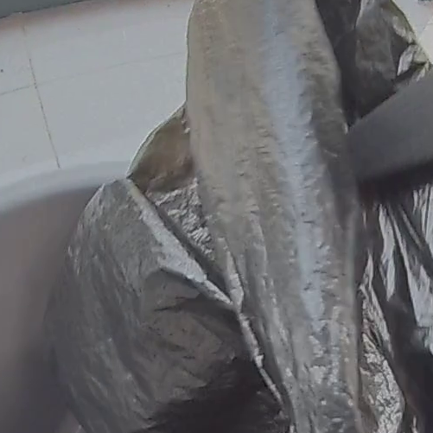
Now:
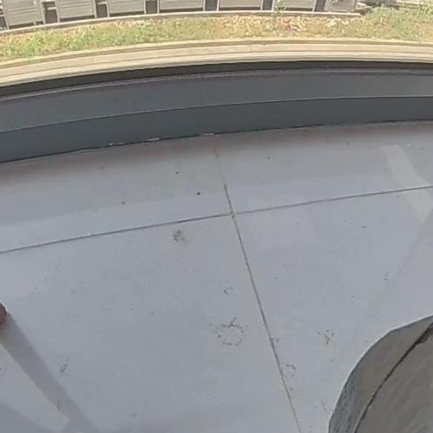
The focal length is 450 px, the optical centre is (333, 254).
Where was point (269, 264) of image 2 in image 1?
[71, 127]
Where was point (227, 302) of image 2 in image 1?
[25, 169]
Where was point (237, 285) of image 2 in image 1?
[35, 151]
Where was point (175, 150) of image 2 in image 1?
out of view
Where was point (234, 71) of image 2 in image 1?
out of view
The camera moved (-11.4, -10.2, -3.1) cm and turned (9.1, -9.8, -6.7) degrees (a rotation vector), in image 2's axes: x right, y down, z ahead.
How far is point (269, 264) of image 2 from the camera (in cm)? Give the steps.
In image 1: (71, 127)
Lens distortion: too large to triangulate
Depth ≈ 51.8 cm
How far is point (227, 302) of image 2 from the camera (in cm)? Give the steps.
In image 1: (25, 169)
Lens distortion: too large to triangulate
Depth ≈ 48.0 cm
